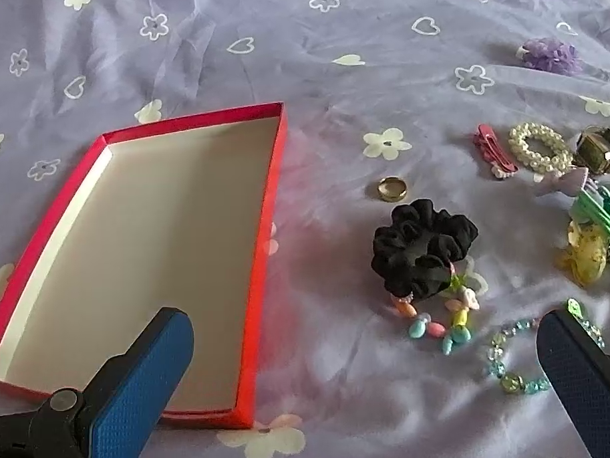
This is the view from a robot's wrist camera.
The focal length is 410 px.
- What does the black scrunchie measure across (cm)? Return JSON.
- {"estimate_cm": 5.1}
